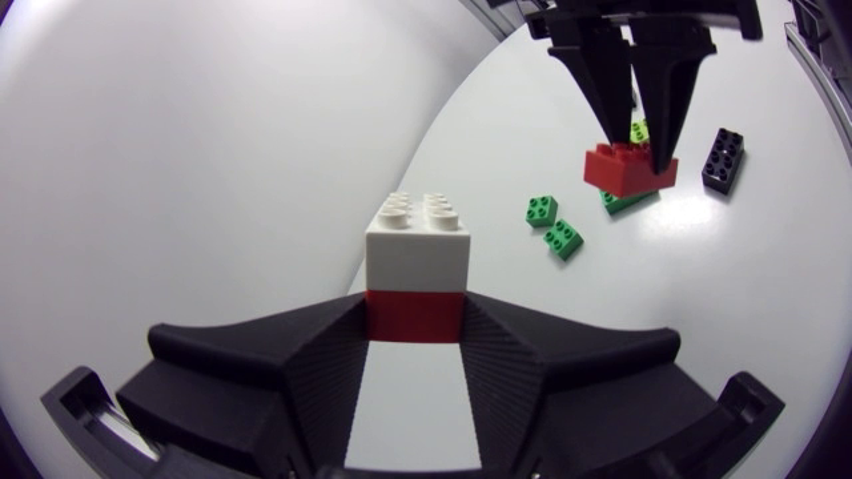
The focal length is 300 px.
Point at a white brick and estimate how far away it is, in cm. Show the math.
Pixel: (418, 250)
Edges: (366, 241), (468, 244)
Size in the image = √((468 − 366)² + (244 − 241)²) = 102 px
Real size ≈ 3.2 cm
Depth = focal length × real size ÷ size in the image = 300 × 3.2 ÷ 102 = 9.4 cm
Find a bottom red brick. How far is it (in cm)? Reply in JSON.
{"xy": [413, 317], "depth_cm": 9.7}
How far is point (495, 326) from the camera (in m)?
0.067
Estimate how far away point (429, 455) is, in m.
0.268
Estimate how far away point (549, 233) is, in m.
0.304
